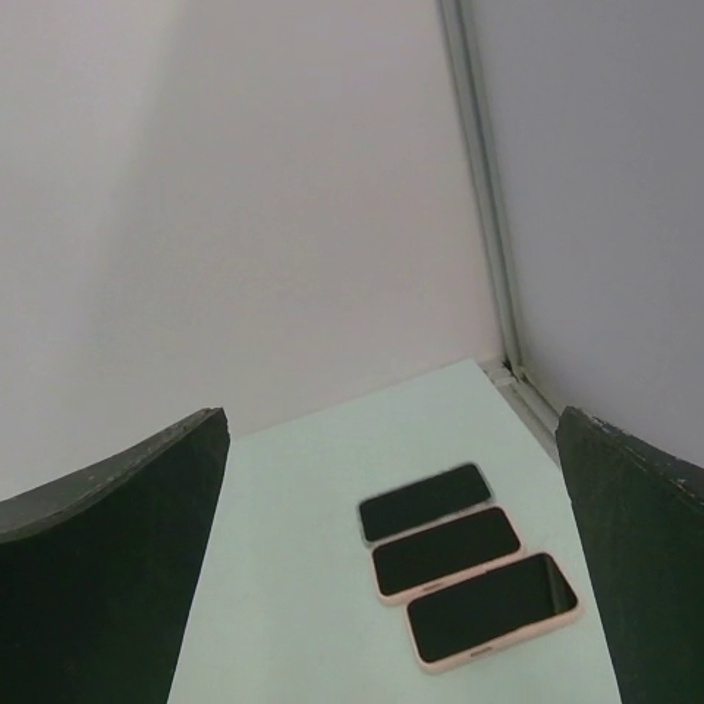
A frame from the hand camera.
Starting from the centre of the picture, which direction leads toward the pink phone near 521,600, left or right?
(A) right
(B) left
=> A
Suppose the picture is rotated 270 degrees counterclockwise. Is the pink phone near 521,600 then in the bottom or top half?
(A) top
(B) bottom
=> B
